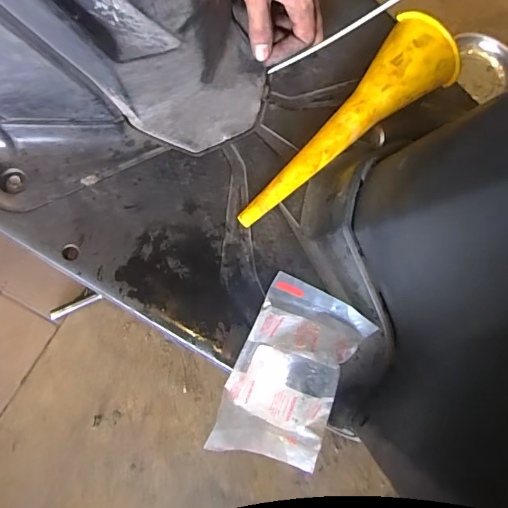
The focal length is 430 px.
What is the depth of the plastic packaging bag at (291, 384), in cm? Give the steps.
Edges: (291, 275), (210, 451)
Real size ≈ 15.2 cm
Apparent size = sqrt((291 - 210)^2 + (451 - 275)^2) = 194 px
Depth = focal length * real size / apparent size = 430 * 15.2 / 194 = 33.7 cm
